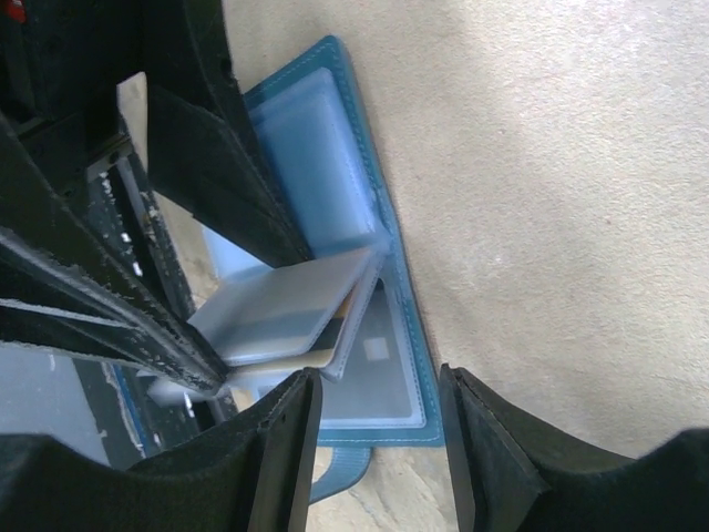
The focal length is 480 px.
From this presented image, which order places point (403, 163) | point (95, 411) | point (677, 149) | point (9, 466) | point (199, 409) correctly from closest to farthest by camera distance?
point (9, 466)
point (677, 149)
point (403, 163)
point (199, 409)
point (95, 411)

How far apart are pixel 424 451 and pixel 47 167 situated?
0.544ft

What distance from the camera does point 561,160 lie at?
0.471 ft

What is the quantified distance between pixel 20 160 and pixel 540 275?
145mm

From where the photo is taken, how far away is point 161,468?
2.66 inches

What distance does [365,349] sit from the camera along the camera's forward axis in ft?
0.636

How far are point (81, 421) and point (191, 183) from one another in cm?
25.8

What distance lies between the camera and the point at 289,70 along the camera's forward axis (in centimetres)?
18.7

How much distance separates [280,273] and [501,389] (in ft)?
0.319

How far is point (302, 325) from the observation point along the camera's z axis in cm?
15.3

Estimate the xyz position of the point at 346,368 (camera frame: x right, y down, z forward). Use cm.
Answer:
(-0.3, 4.3, 20.1)

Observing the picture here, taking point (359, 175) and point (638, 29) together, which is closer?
point (638, 29)

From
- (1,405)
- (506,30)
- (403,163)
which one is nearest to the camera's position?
(506,30)

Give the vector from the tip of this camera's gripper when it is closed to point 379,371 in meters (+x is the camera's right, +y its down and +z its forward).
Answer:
(0.002, 0.005, 0.046)

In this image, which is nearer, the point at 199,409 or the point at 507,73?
the point at 507,73

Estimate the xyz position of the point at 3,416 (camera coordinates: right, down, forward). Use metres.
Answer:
(-0.319, 0.137, 0.455)

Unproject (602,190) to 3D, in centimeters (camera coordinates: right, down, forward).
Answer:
(7.4, -2.3, 13.8)

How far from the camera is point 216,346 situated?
174 mm

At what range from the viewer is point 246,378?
0.518 feet

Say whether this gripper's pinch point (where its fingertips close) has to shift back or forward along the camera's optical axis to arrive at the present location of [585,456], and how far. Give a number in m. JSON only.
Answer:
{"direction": "back", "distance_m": 0.076}

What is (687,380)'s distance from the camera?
0.132m

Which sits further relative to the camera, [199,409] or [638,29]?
[199,409]

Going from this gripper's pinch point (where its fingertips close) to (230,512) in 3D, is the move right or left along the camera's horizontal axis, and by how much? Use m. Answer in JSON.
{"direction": "left", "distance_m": 0.024}

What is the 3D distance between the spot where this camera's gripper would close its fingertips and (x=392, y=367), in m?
0.042

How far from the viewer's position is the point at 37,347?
0.517 feet

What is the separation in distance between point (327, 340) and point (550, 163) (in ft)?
0.290
